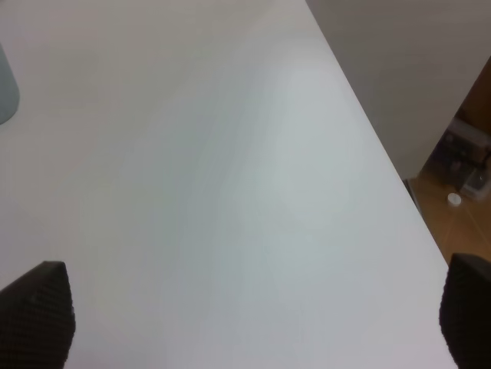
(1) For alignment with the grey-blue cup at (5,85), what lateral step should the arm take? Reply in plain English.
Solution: 22 cm to the left to line up with the grey-blue cup at (5,85).
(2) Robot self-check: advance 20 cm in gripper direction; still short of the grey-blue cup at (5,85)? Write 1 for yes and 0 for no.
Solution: 1
